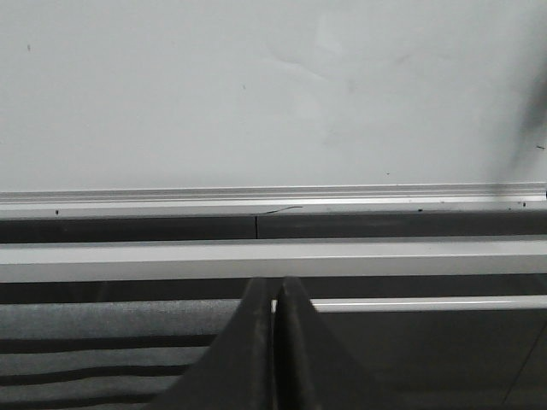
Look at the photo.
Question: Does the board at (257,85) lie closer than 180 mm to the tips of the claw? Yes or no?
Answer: yes

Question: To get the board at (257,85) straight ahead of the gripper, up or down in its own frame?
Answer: up

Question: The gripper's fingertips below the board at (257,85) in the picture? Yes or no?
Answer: yes

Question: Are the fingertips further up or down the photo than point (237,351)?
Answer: up

